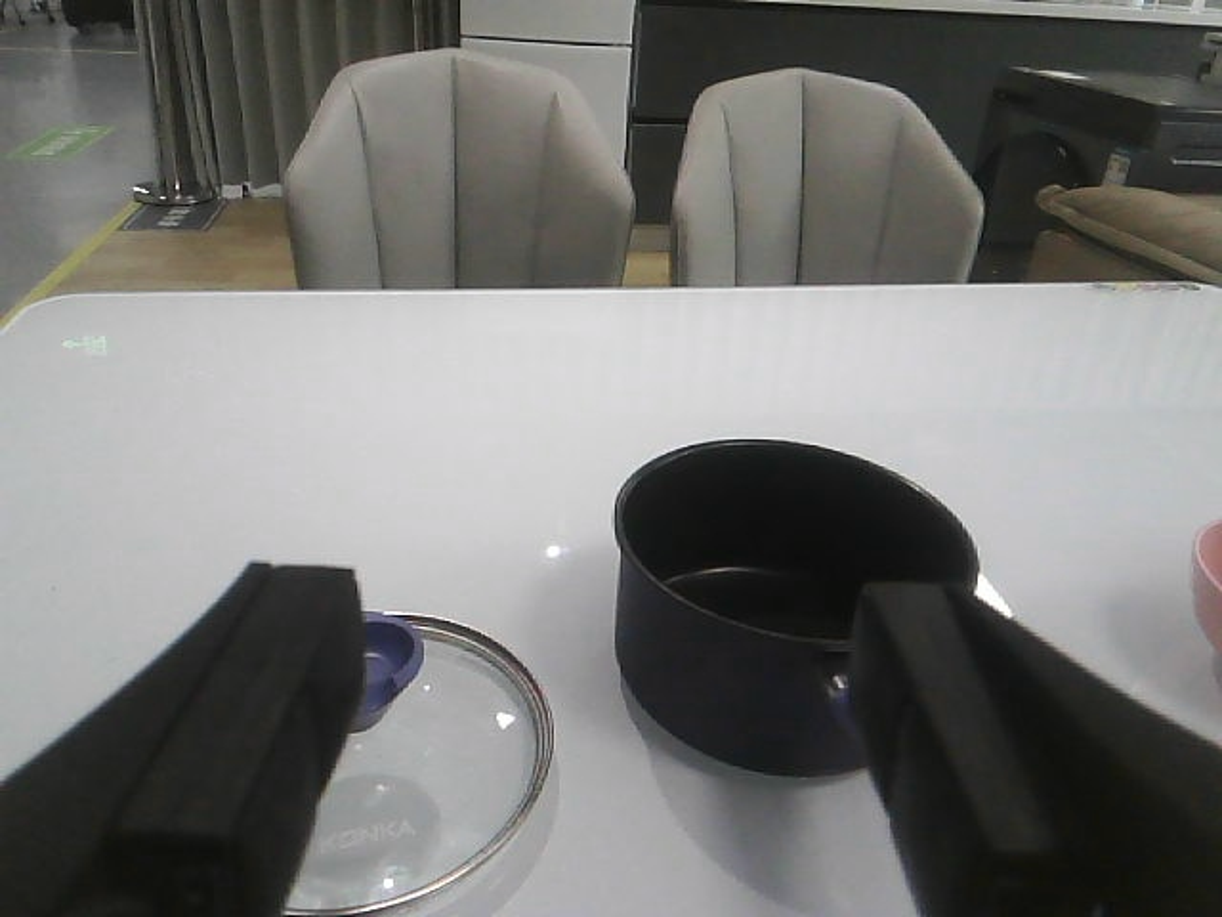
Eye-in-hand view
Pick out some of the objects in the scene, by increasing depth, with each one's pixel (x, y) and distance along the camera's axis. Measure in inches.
1. glass pot lid: [415, 801]; 15.7 in
2. black cooking pot: [743, 568]; 21.3 in
3. beige chair: [440, 169]; 53.8 in
4. beige chair: [791, 176]; 56.7 in
5. brown cushion: [1177, 235]; 63.3 in
6. beige chair: [1106, 234]; 68.2 in

